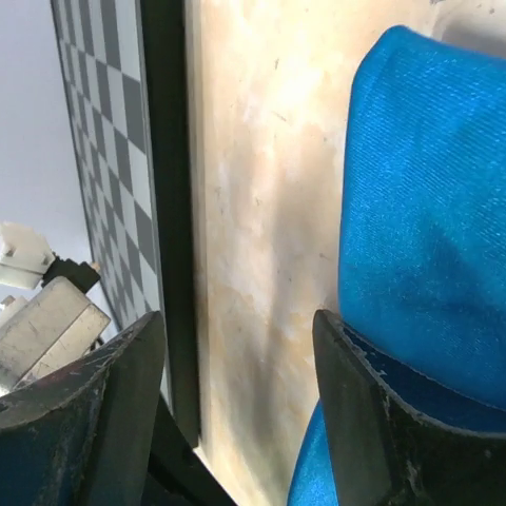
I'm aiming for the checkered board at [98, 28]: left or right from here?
left

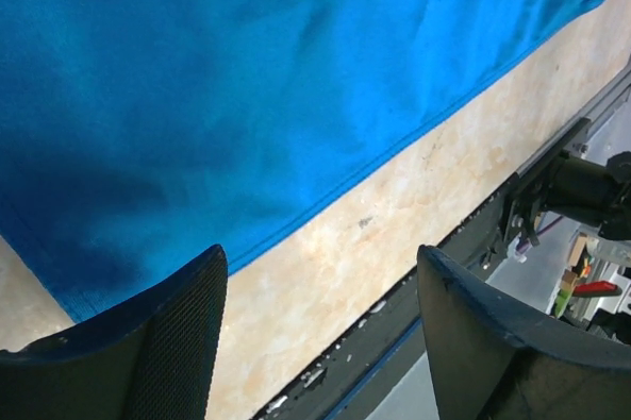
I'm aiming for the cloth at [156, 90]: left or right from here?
left

